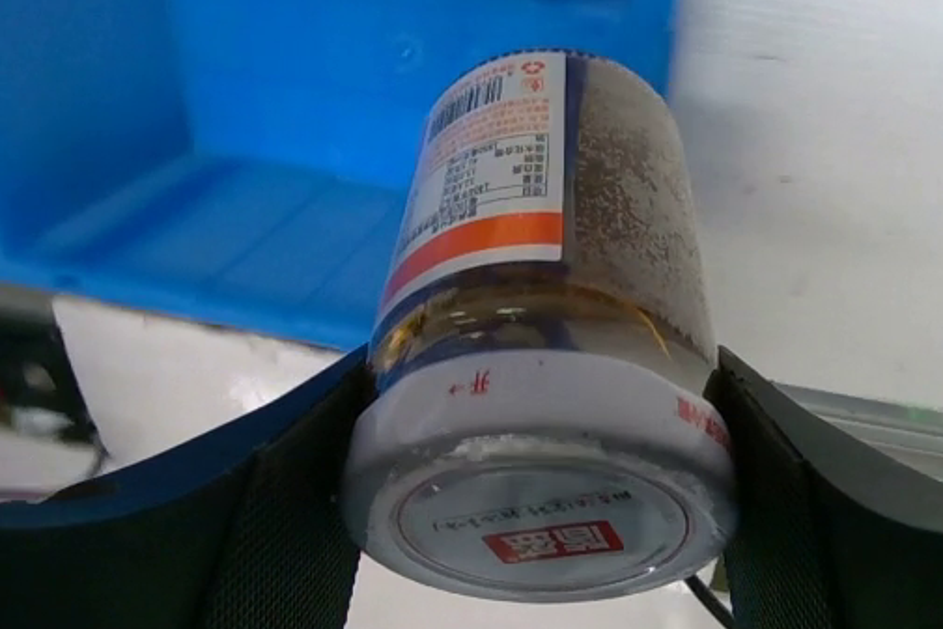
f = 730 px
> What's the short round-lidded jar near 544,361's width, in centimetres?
Measured across, the short round-lidded jar near 544,361 comes to 5.7 centimetres.
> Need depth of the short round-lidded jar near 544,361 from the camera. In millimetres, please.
The estimated depth of the short round-lidded jar near 544,361 from the camera is 97 millimetres.
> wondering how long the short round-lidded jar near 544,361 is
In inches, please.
A ruler laid along the short round-lidded jar near 544,361 would read about 4.2 inches.
